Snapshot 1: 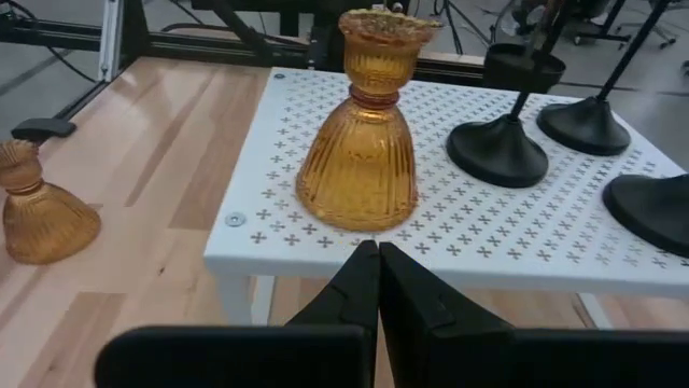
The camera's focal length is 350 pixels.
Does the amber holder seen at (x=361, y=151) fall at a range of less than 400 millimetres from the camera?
Yes

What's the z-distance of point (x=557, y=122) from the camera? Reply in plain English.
The camera is 272 millimetres from point (x=557, y=122).

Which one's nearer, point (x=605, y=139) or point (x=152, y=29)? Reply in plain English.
Point (x=605, y=139), I think.

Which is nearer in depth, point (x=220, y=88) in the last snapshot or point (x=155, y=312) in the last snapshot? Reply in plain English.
That would be point (x=155, y=312) in the last snapshot.

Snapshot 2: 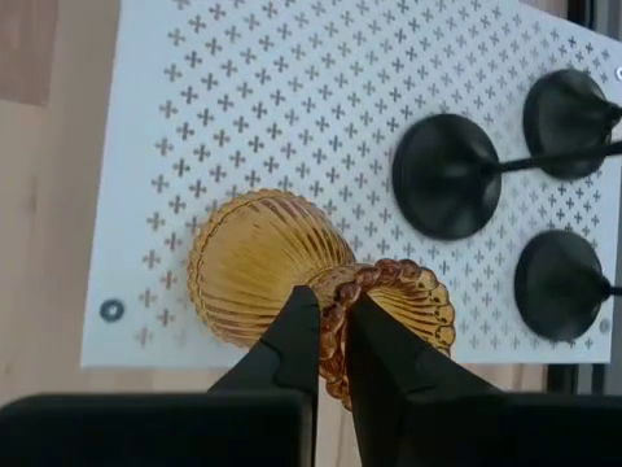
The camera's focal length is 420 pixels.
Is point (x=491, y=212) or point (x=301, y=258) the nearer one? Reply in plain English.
I'd say point (x=301, y=258).

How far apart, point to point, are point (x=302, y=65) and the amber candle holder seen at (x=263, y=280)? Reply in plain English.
110 millimetres or so.

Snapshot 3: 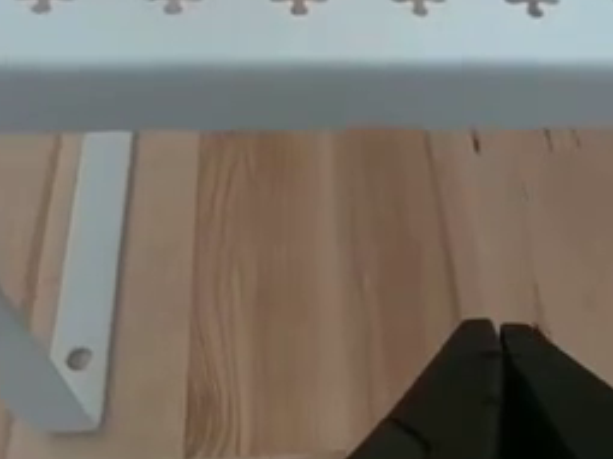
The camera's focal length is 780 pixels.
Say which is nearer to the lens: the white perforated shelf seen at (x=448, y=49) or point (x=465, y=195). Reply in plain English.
It looks like the white perforated shelf seen at (x=448, y=49) is nearer.

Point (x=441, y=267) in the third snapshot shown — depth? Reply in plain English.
The camera is 235 millimetres from point (x=441, y=267) in the third snapshot shown.

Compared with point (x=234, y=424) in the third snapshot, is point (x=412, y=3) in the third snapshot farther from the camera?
No

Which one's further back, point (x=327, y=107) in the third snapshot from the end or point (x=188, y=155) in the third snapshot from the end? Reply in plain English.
It's point (x=188, y=155) in the third snapshot from the end.

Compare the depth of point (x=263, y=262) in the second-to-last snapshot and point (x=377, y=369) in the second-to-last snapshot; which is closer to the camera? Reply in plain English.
Point (x=377, y=369) in the second-to-last snapshot is nearer.

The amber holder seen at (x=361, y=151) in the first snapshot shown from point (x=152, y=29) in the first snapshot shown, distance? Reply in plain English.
approx 649 millimetres

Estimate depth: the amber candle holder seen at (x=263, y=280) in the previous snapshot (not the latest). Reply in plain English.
Roughly 144 millimetres from the viewpoint.

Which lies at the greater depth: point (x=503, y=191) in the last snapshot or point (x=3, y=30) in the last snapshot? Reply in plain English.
Point (x=503, y=191) in the last snapshot.

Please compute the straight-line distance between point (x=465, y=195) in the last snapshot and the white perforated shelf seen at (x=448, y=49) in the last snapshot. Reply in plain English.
~154 millimetres

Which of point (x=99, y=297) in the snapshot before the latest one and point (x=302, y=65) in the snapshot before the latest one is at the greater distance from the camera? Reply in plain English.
I'd go with point (x=302, y=65) in the snapshot before the latest one.

